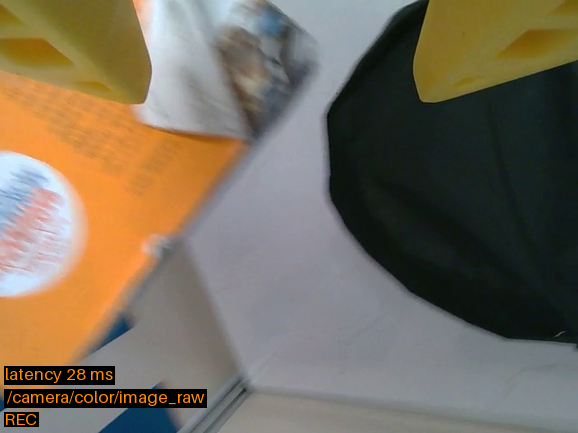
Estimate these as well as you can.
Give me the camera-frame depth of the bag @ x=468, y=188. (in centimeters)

28.6

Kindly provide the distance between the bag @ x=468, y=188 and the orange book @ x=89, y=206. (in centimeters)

27.1

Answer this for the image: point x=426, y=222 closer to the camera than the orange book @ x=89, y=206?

Nope

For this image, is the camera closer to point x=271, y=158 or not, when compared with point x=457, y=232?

Nope

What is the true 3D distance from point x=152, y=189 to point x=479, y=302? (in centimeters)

32.9

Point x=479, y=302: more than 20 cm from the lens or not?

Yep

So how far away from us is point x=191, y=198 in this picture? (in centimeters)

12.2

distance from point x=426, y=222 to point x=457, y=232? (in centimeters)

3.0

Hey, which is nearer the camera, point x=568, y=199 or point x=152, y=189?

point x=152, y=189

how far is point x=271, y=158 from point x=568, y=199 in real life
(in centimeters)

34.3

